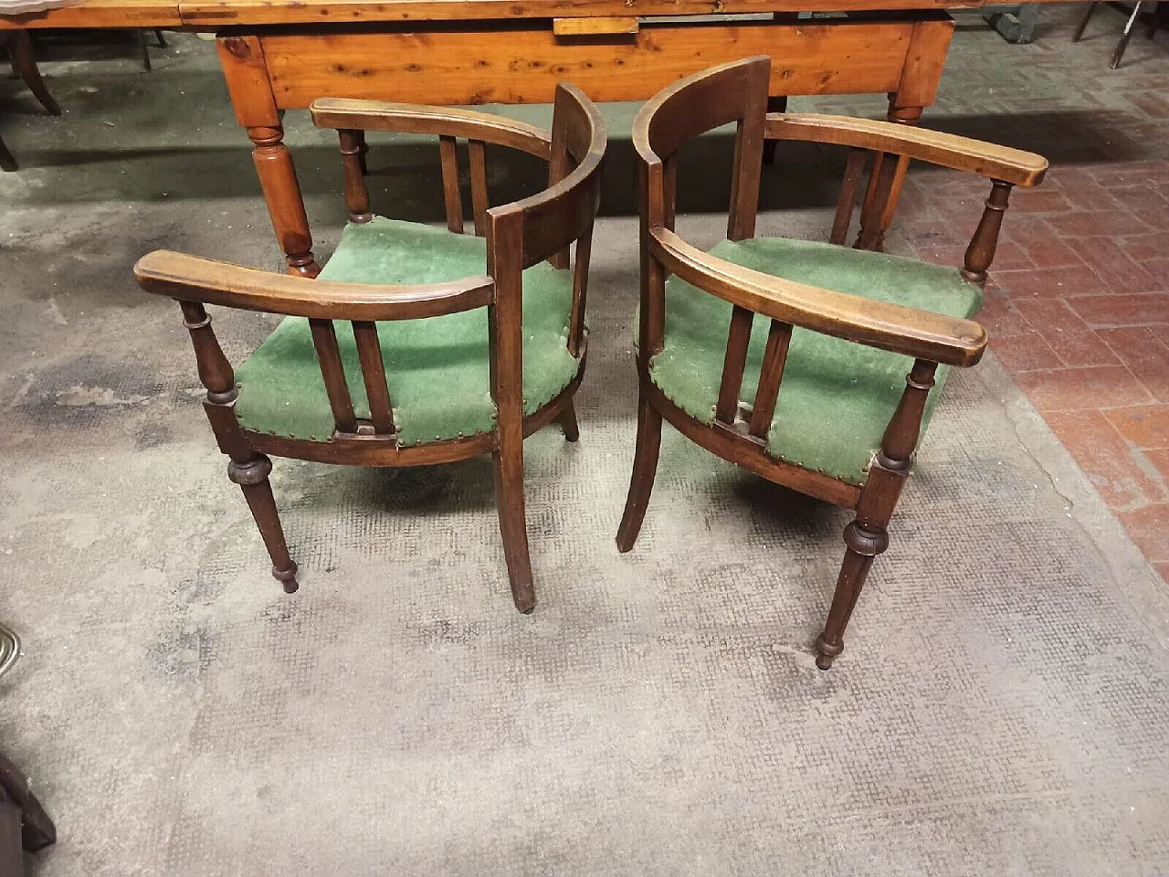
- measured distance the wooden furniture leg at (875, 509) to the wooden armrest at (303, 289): 0.8 m
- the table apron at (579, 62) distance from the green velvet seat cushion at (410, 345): 0.7 m
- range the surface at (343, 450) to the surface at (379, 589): 0.3 m
